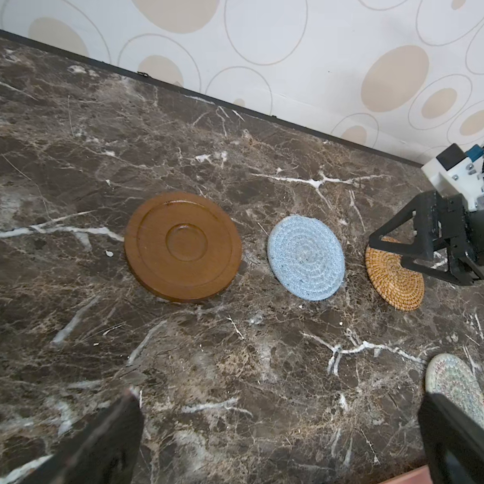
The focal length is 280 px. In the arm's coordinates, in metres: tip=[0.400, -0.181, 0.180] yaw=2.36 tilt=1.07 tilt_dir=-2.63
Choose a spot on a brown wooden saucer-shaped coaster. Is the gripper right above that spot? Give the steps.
Brown wooden saucer-shaped coaster: pixel (182, 236)
Spot straight below the gripper: (188, 421)
Gap right in the picture ≈ -0.031 m
Gap up in the picture ≈ 0.148 m
Picture right, in the arm's axes = (cos(yaw), sin(yaw)) = (cos(2.36), sin(2.36)) = (-0.710, 0.704)
Picture up, in the arm's axes = (-sin(yaw), cos(yaw)) = (-0.704, -0.710)
Move = gap right × picture right + gap up × picture up = -0.031 × (-0.710, 0.704) + 0.148 × (-0.704, -0.710) = (-0.082, -0.127) m
Target = tip + move = (0.400, -0.181) + (-0.082, -0.127) = (0.318, -0.308) m
Distance to move = √((-0.082)² + (-0.127)²) = 0.151 m
Lined up (within 0.02 m)? 0.151 ≥ 0.02, so no
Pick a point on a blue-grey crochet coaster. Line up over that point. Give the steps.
Blue-grey crochet coaster: pixel (304, 250)
Spot straight below the gripper: (188, 421)
Gap right in the picture ≈ 0.109 m
Gap up in the picture ≈ 0.169 m
Picture right, in the arm's axes = (cos(yaw), sin(yaw)) = (cos(2.36), sin(2.36)) = (-0.710, 0.704)
Picture up, in the arm's axes = (-sin(yaw), cos(yaw)) = (-0.704, -0.710)
Move = gap right × picture right + gap up × picture up = 0.109 × (-0.710, 0.704) + 0.169 × (-0.704, -0.710) = (-0.196, -0.043) m
Target = tip + move = (0.400, -0.181) + (-0.196, -0.043) = (0.204, -0.224) m
Distance to move = √((-0.196)² + (-0.043)²) = 0.201 m
Already lined up (within 0.02 m)? 0.201 ≥ 0.02, so no
